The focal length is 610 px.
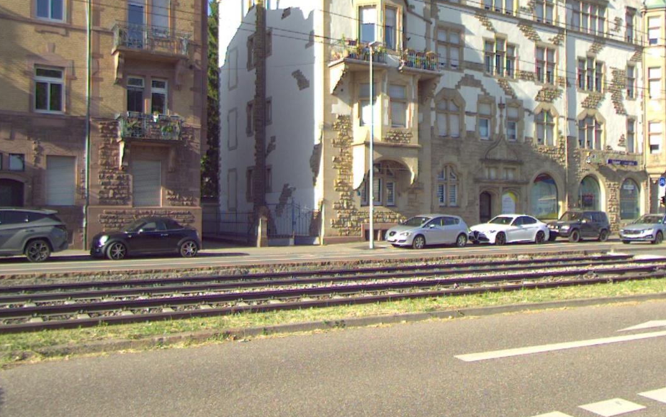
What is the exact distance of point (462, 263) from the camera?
1573 cm

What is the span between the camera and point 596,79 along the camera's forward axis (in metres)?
40.4

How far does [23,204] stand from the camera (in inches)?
753

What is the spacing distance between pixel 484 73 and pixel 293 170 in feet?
41.3

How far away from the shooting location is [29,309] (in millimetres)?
9228

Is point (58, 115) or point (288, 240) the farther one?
point (288, 240)

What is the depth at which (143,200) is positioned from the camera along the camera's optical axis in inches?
1000

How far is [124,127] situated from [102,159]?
1.56 m

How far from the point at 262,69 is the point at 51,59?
13.5 meters

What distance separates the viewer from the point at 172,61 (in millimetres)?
25545

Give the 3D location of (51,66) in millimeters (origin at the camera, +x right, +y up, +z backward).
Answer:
(-12353, 5985, -26780)

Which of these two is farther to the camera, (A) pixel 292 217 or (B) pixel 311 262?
(A) pixel 292 217

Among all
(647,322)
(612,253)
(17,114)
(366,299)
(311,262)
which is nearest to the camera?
(647,322)

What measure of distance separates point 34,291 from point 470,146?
90.0 ft

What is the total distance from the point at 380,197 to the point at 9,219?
17613mm

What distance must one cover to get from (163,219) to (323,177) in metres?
9.89

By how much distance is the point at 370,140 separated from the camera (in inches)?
1159

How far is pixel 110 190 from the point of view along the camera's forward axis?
24440 mm

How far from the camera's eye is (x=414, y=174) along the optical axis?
3213 centimetres

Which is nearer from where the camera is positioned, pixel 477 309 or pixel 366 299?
pixel 477 309

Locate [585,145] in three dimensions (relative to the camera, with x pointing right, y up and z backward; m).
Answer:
(16.38, 3.96, -39.49)

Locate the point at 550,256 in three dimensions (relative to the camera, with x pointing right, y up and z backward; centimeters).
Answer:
(696, -146, -1955)

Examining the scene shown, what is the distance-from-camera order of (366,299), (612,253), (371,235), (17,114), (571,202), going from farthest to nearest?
(571,202)
(371,235)
(17,114)
(612,253)
(366,299)
